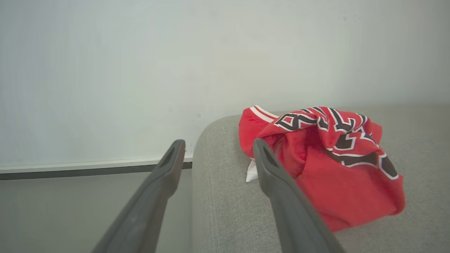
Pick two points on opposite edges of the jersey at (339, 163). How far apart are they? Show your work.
Real size ~ 15.4 cm
Edge pixels: (284, 114), (396, 214)
Size in the image = sqrt((396 - 284)**2 + (214 - 114)**2) = 150 px
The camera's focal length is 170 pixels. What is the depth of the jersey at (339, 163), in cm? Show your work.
Distance from the camera = focal length * real size / size in the image = 170 * 15.4 / 150 = 17.5 cm
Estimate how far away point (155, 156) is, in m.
0.647
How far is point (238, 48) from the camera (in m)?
0.453
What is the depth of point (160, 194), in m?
0.074
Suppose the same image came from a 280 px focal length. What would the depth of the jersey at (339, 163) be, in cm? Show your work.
Distance from the camera = focal length * real size / size in the image = 280 * 15.4 / 150 = 28.7 cm
